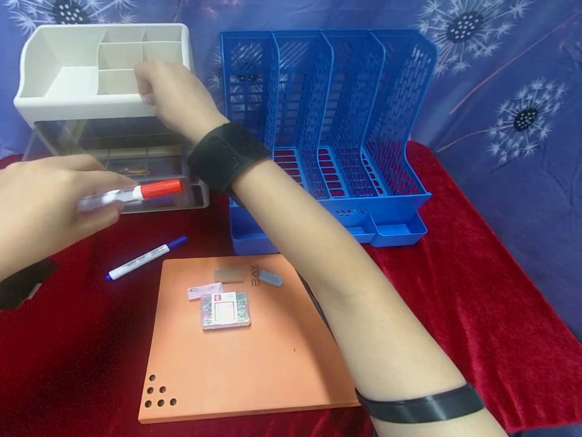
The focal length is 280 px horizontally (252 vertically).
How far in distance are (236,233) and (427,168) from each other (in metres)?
0.493

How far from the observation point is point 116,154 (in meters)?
0.376

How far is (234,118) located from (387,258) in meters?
0.422

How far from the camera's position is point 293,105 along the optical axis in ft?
1.932

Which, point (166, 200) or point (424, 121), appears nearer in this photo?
point (166, 200)

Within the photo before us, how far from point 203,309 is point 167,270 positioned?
0.345 ft

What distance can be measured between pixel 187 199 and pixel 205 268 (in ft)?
0.516

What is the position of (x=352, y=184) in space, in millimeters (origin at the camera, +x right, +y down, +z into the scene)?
(125, -76, 600)

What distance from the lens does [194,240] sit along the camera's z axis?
48.6 centimetres

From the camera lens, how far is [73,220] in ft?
0.611

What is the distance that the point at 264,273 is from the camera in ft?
1.471

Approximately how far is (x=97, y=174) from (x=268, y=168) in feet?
0.464

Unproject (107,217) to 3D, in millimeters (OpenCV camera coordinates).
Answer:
(-155, -1, 219)

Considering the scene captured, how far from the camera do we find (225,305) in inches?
15.55

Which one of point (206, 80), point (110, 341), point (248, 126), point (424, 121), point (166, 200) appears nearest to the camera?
point (166, 200)

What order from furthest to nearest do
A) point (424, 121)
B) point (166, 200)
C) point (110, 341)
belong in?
point (424, 121) → point (110, 341) → point (166, 200)

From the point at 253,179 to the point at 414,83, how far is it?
425mm

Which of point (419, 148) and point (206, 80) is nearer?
point (206, 80)

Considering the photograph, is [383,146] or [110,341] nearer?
[110,341]

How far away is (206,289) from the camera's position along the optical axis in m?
0.416

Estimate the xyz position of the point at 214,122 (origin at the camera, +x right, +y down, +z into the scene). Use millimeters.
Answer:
(-73, -101, 260)

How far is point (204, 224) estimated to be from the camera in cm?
50.5

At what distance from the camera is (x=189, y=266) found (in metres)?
0.447
